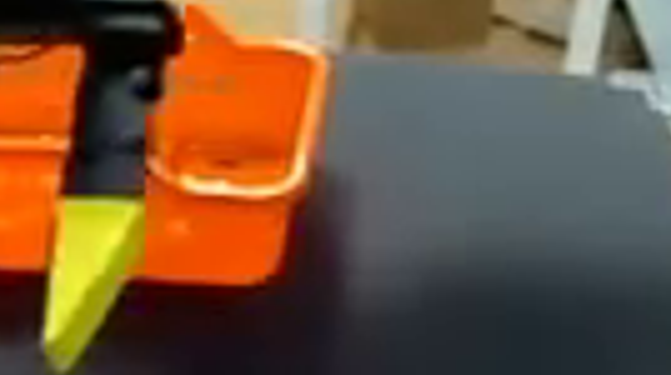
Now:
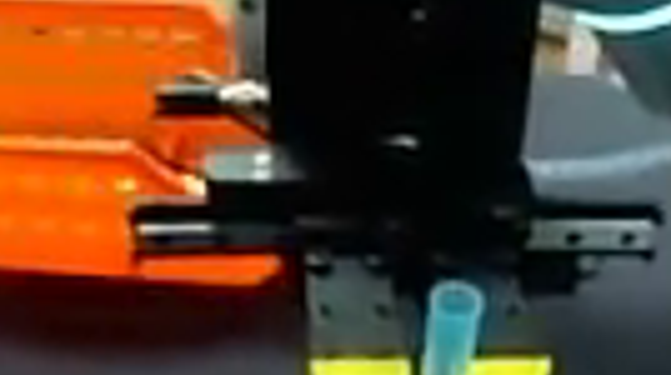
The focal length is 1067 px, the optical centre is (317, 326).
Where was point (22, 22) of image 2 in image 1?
hidden
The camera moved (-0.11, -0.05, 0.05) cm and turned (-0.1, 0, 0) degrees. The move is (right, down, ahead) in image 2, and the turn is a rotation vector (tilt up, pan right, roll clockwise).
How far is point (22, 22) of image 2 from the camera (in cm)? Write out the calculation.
In image 1: hidden, so can't triangulate
Estimated depth ≈ 57.6 cm
